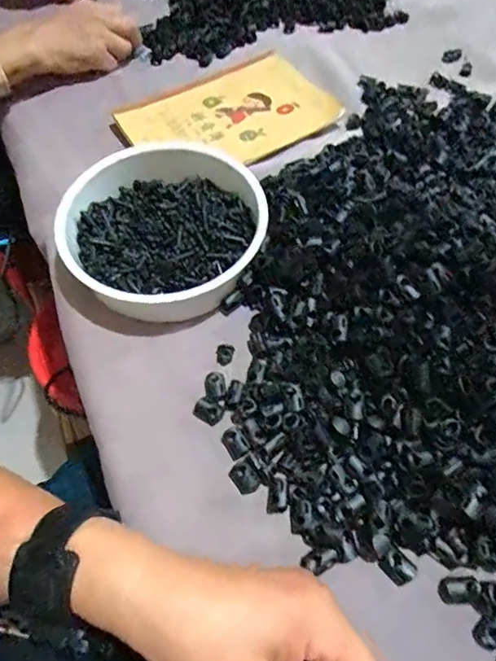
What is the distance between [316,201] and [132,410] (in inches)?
8.81

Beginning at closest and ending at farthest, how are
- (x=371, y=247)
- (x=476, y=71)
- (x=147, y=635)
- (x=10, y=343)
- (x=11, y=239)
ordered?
(x=147, y=635) < (x=371, y=247) < (x=476, y=71) < (x=11, y=239) < (x=10, y=343)

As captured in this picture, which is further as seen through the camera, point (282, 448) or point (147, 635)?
point (282, 448)

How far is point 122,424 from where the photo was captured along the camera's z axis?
1.119 feet

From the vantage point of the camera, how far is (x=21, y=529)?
24.7 cm

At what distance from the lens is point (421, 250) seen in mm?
350

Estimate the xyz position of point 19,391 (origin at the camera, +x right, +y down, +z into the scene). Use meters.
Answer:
(-0.435, 0.115, 0.935)

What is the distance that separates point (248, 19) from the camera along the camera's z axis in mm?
607

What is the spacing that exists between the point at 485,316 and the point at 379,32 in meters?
0.47

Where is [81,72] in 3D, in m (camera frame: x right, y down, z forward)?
(-0.188, -0.292, 0.559)

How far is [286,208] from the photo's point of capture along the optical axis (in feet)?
1.34

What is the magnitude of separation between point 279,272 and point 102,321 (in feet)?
0.47

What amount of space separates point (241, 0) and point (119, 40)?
17.0 cm

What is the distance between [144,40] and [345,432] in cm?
53.5

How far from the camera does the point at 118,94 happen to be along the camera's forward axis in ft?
1.87

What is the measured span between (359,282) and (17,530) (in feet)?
0.86

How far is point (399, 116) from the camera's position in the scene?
50.3 cm

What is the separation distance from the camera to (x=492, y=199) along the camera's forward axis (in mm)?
422

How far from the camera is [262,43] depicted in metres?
0.61

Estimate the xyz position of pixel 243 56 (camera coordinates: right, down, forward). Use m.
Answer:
(-0.005, -0.328, 0.592)

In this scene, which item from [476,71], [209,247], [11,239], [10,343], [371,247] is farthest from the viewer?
[10,343]

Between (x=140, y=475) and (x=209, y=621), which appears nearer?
(x=209, y=621)

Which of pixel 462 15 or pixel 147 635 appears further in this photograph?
pixel 462 15
